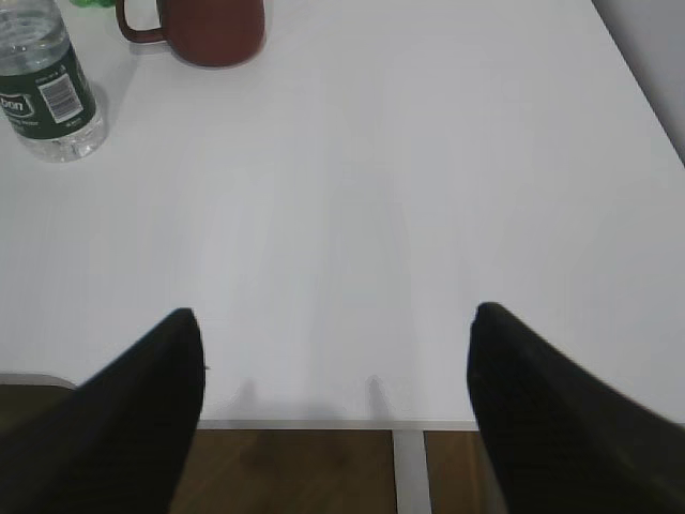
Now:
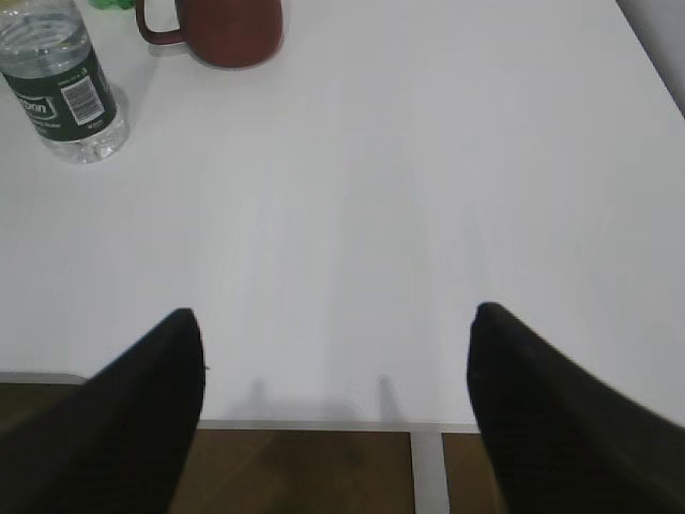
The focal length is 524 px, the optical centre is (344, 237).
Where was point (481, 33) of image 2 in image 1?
[462, 35]
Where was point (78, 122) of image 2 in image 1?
[56, 120]
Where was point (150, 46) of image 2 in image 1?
[130, 44]
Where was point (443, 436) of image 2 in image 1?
[425, 434]
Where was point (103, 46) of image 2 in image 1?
[82, 44]
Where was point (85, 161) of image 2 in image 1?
[63, 159]
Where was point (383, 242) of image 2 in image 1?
[367, 242]
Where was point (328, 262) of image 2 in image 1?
[312, 262]
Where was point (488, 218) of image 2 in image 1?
[471, 218]
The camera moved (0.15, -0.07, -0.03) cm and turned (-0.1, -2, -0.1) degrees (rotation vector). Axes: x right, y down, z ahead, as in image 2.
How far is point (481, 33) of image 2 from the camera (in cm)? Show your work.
In image 1: (462, 35)
Lens distortion: small
With the camera's turn undone = (462, 35) rotated by (0.1, 2, 0.1) degrees = (482, 32)
Shift in x = 482 - 481 = 1 px, too small to triangulate
Depth ≈ 47.1 cm
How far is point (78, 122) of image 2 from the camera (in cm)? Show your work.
In image 1: (56, 120)
Lens distortion: small
With the camera's turn undone = (56, 120) rotated by (0.1, 2, 0.1) degrees = (79, 121)
Shift in x = 79 - 78 = 1 px, too small to triangulate
Depth ≈ 33.8 cm
